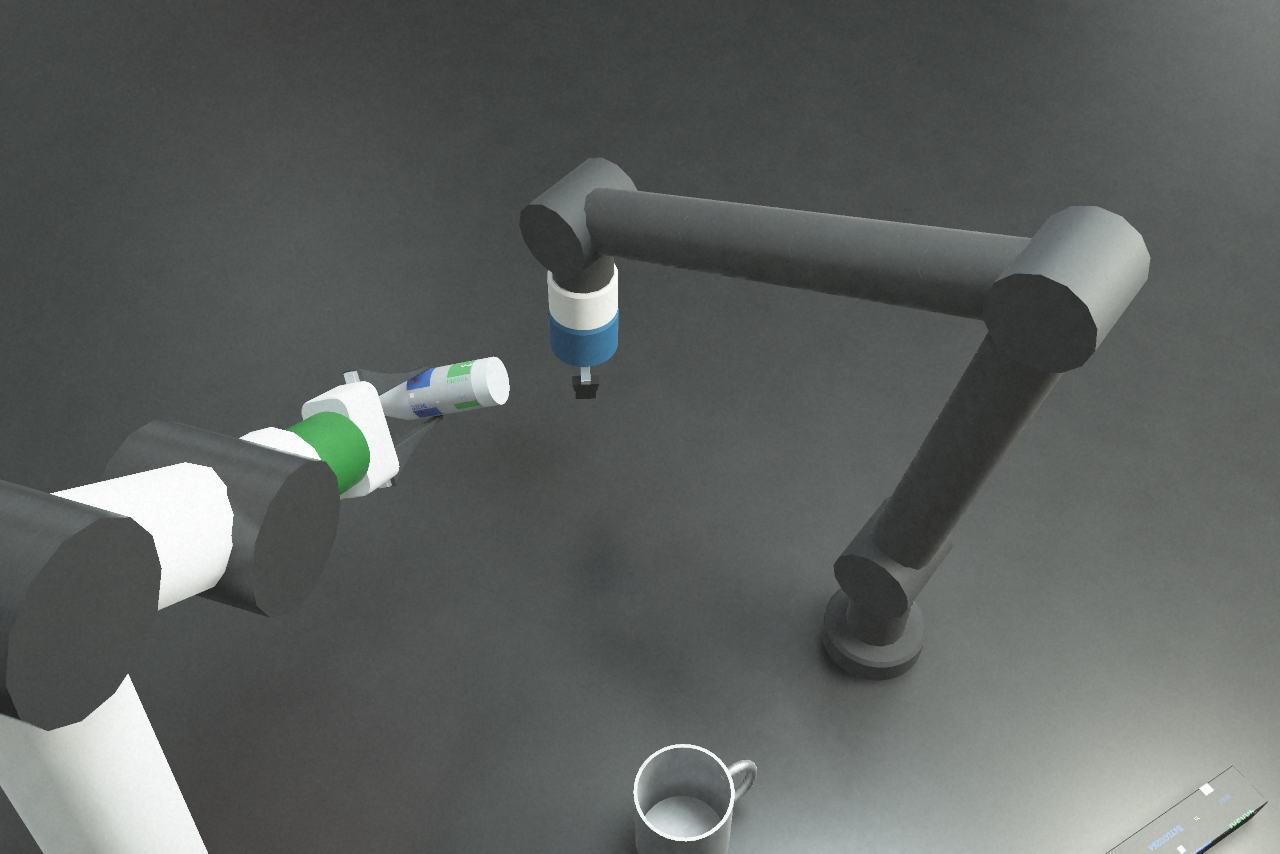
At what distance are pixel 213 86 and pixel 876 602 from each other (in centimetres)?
144.7

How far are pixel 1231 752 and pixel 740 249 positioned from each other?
71.8 cm

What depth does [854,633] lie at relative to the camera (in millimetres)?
1204

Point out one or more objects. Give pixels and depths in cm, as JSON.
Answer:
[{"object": "mug", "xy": [687, 801], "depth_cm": 112.6}]

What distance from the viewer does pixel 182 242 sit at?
1.681 meters

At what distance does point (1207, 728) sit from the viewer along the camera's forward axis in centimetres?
117.2

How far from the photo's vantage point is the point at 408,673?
4.016 ft

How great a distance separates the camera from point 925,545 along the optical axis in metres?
1.047

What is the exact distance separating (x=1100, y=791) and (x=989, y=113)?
1.129 meters

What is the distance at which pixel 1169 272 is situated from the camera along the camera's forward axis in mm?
1612

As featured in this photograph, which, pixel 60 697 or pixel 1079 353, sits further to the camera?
pixel 1079 353

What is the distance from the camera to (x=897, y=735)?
1.172m

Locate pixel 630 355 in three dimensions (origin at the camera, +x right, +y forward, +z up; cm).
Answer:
(-1.2, 152.2, 9.3)

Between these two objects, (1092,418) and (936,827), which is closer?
(936,827)

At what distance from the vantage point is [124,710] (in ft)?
2.150

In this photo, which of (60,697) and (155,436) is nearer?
(60,697)

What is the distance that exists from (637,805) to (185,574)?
1.594 ft

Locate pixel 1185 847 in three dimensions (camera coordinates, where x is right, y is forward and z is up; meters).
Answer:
(0.495, 1.056, -0.381)
